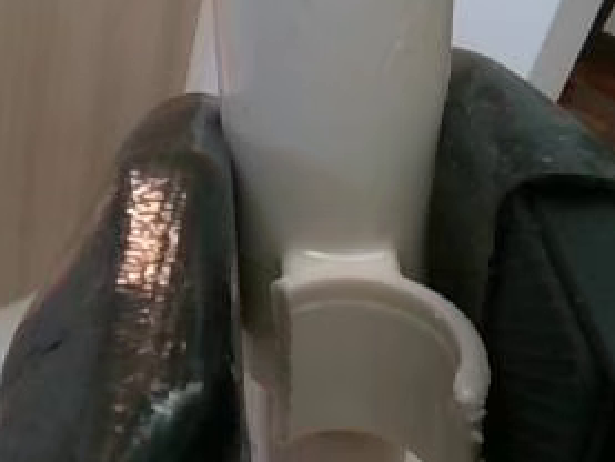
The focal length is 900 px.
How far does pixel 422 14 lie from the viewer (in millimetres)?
75

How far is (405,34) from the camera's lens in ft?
0.241

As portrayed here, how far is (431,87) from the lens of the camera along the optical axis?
7.6 centimetres

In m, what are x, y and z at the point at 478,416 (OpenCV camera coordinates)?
(0.012, 0.013, 0.068)

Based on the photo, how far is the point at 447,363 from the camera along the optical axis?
0.231 feet

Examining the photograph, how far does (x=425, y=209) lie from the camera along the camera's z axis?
0.257 ft

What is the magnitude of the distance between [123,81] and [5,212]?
21.7 cm

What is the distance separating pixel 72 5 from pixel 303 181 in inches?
37.51

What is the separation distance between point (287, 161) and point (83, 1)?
95.9cm

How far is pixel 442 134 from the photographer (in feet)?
0.251

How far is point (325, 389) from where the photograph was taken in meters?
0.078

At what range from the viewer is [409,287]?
72 mm

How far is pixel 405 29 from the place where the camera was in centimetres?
7.3

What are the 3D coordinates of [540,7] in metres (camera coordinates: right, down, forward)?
(0.231, -0.223, 0.898)

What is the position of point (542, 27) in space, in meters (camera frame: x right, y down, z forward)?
(0.234, -0.204, 0.905)
